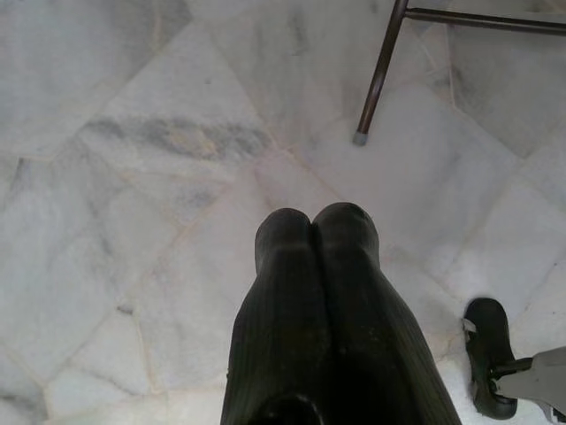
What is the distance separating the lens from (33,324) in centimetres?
63.1

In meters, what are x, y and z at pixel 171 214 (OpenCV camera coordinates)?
(-0.209, 0.005, 0.655)

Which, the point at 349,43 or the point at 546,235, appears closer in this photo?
the point at 546,235

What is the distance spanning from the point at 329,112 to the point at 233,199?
0.769 feet

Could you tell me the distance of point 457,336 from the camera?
1.884 ft

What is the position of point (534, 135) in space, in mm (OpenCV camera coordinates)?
(421, -130, 608)

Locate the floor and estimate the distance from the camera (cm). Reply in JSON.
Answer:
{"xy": [133, 177], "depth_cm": 66.5}

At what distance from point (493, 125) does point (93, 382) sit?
0.819m

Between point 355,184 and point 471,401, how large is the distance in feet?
1.276

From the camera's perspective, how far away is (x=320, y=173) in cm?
63.0

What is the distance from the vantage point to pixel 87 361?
0.623 meters

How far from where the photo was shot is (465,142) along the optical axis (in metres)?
0.617

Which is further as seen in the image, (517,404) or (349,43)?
(349,43)

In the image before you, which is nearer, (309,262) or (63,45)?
(309,262)

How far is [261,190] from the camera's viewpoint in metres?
0.642

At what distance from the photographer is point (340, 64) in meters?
0.655

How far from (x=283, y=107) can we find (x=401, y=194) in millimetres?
264

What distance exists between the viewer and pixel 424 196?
61.0 cm
